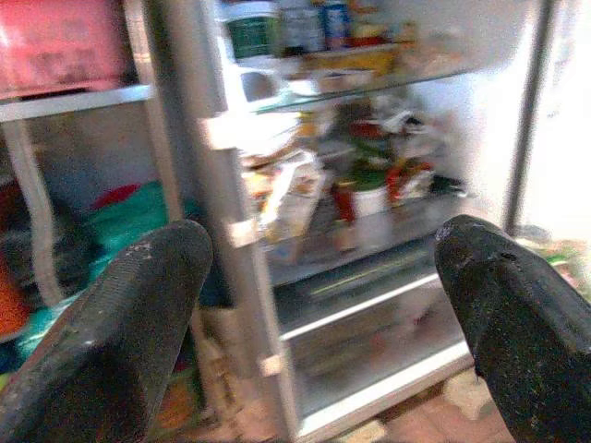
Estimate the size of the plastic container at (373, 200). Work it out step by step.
Physical span ≈ 7.2 cm
Opposite edges: (354, 205), (387, 197)
Span in pixels = √((387 − 354)² + (205 − 197)²) = 34 px
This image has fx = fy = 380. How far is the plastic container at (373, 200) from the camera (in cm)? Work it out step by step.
Distance = focal length × physical span ÷ span in pixels = 380 × 7.2 ÷ 34 = 80.5 cm
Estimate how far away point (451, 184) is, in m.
0.79
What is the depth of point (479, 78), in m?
0.69
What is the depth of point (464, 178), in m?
0.78
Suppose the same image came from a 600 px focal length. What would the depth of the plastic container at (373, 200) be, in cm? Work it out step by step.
Distance = focal length × physical span ÷ span in pixels = 600 × 7.2 ÷ 34 = 127.1 cm
